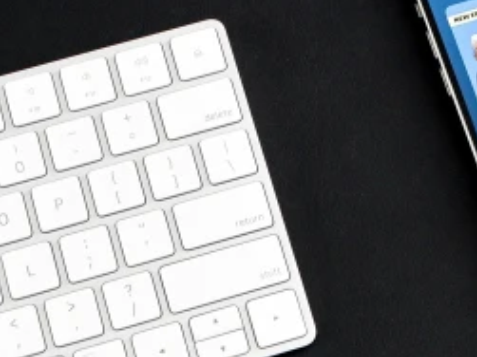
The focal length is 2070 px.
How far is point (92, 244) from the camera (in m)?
0.699
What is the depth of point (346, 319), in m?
0.706
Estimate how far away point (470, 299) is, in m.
0.708
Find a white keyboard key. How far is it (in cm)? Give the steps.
Location: (225, 274)
Edge pixels: (166, 291), (286, 257)
Size in the image = √((286 − 166)² + (291 − 257)²) = 125 px
True size ≈ 4.2 cm
Depth = focal length × true size ÷ size in the image = 2070 × 4.2 ÷ 125 = 69.6 cm
